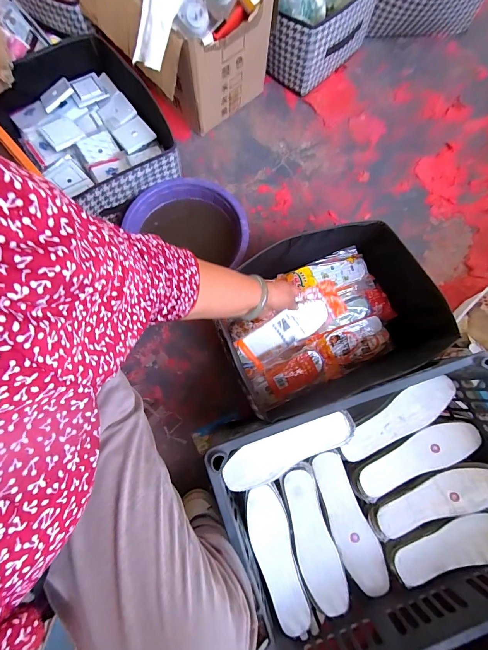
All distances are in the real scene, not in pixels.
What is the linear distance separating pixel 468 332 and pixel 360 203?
0.430m

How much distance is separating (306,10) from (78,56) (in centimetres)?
59.2

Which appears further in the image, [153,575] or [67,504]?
[153,575]

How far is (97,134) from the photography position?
787mm

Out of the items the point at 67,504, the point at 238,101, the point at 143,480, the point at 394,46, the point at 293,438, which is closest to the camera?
the point at 67,504

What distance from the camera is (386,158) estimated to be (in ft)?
3.037

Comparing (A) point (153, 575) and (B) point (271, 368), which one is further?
(B) point (271, 368)

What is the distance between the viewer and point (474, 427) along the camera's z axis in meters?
0.586

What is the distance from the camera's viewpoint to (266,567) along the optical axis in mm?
517

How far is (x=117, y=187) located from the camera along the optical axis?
2.246 feet

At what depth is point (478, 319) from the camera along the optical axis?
0.784 metres

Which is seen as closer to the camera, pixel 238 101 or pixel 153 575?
pixel 153 575

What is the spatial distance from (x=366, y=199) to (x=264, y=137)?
0.342 m

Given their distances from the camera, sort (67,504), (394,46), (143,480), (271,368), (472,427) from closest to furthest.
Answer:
(67,504), (143,480), (472,427), (271,368), (394,46)

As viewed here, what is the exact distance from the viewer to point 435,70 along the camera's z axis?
1015 millimetres

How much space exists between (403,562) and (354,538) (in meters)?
0.079

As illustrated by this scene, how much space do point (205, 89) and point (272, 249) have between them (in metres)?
0.494

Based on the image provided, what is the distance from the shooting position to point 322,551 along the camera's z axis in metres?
0.539

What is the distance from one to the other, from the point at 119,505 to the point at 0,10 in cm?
130.5

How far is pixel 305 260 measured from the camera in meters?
0.755

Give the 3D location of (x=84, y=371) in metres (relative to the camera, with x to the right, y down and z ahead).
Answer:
(-0.116, 0.034, 0.218)

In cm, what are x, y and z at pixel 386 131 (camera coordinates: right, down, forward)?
(41.8, -57.4, 94.6)

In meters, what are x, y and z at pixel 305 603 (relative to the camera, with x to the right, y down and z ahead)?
(0.096, 0.451, 0.507)
